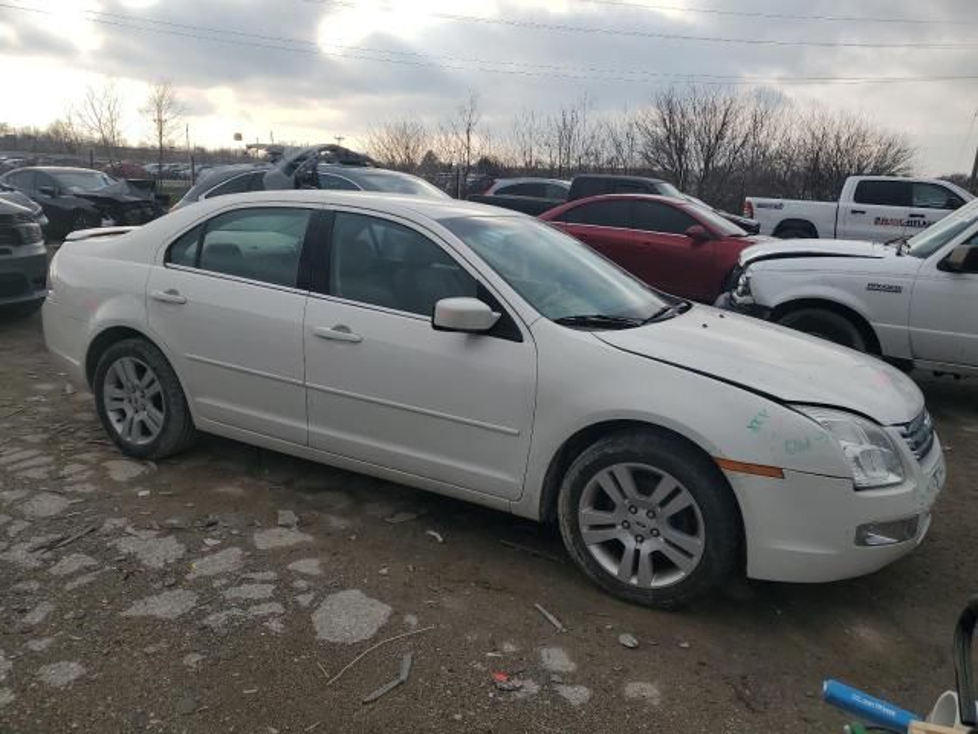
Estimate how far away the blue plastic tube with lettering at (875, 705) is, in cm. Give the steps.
Edge pixels: (821, 686), (908, 725)
Physical size ≈ 19.2 cm
Apparent size = √((908 - 821)² + (725 - 686)²) = 95 px
Focal length ≈ 790 px
Depth = focal length × physical size / apparent size = 790 × 19.2 / 95 = 159.7 cm
